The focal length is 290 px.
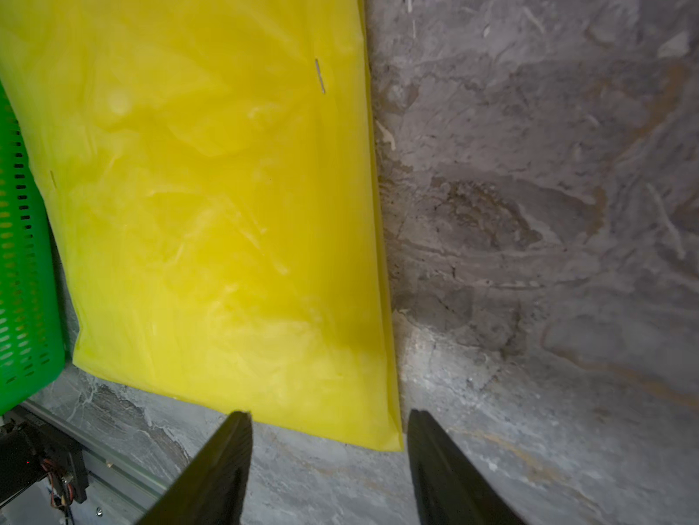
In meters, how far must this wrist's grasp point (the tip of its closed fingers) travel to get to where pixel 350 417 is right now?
0.05

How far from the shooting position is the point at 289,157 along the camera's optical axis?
0.12 m

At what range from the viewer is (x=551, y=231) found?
0.10 meters

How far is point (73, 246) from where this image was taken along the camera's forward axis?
19.0 cm

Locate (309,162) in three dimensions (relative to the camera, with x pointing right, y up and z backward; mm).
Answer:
(-17, 39, -121)

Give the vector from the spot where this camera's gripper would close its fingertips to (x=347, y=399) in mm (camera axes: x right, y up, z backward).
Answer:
(2, -12, -47)

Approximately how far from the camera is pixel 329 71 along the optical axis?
114 mm

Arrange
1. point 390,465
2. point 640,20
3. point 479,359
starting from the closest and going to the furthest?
point 640,20
point 479,359
point 390,465

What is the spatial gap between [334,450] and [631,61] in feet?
0.62

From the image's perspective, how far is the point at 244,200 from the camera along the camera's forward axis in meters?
0.13

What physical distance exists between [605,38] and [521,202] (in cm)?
4.7

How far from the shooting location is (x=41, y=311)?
0.800ft

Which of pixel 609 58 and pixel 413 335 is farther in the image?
pixel 413 335

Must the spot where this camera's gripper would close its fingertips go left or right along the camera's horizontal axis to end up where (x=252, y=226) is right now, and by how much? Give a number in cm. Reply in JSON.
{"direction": "left", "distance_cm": 4.0}

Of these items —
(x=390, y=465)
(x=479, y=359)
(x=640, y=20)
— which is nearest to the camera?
(x=640, y=20)

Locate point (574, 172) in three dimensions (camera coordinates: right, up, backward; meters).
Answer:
(0.072, 0.027, -0.098)

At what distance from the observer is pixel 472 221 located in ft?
0.37

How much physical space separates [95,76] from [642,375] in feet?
0.84

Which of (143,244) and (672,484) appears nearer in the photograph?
(672,484)

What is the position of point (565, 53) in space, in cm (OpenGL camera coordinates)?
(6.6, 6.0, -9.3)

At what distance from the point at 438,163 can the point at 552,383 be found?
0.09m

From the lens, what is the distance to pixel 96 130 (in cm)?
14.7

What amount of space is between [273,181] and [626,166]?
12.1cm

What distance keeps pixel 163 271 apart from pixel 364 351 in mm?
112

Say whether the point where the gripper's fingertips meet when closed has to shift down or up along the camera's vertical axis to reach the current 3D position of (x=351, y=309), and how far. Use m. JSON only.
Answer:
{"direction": "up", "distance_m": 0.030}

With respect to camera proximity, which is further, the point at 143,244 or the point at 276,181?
the point at 143,244

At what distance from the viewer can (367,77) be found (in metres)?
0.11
